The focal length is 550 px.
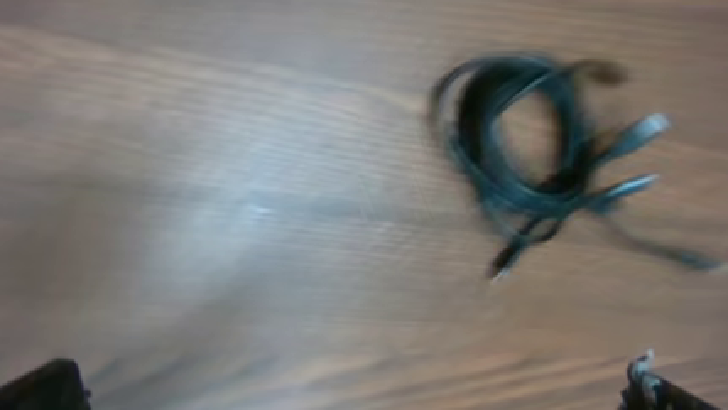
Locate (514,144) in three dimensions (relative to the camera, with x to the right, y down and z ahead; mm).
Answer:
(102, -41, 373)

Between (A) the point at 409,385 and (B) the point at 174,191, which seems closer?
(B) the point at 174,191

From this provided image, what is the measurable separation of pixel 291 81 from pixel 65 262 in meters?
0.156

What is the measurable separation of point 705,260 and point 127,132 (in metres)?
0.428

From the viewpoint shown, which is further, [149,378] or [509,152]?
[509,152]

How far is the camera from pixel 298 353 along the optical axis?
1.047 ft

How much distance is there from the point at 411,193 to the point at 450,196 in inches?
1.08

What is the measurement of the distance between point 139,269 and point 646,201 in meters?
0.355

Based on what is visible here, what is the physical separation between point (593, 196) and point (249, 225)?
24.5cm

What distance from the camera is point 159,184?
0.295 meters

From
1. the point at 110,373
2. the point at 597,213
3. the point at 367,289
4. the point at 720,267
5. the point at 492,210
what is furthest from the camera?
the point at 720,267

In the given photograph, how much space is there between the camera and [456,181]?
1.173 ft

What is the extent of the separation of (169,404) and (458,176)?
0.218 meters

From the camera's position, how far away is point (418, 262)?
0.347 m

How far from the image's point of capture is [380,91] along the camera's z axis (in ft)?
1.118

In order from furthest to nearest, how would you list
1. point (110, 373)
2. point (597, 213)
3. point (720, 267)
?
point (720, 267), point (597, 213), point (110, 373)

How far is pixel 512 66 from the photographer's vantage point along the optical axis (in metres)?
0.374

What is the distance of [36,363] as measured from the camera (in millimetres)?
273

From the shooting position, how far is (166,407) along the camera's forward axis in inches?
11.55

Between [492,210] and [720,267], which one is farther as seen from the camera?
[720,267]

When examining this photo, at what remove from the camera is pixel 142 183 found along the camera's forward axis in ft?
0.958

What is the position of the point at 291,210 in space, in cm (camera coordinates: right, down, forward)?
(-4.2, 0.3, 31.9)

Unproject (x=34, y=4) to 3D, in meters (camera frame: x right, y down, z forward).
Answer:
(-0.169, -0.103, 0.276)
